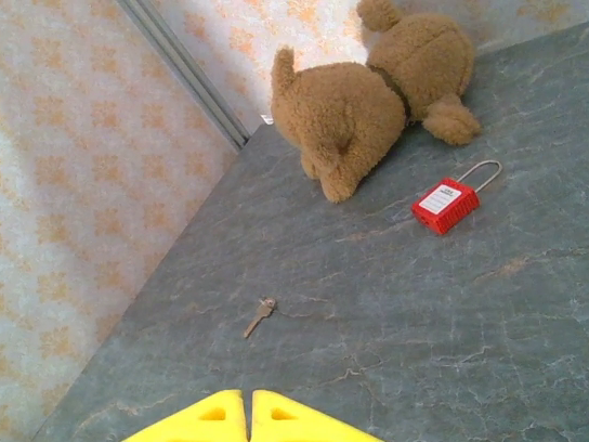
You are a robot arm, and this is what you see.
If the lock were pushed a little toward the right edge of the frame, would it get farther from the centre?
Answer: Yes.
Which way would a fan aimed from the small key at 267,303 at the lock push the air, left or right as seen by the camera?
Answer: Right.
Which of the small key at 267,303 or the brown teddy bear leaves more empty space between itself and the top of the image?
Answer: The small key.
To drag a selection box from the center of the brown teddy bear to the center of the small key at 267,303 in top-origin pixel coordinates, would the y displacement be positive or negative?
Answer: Positive.
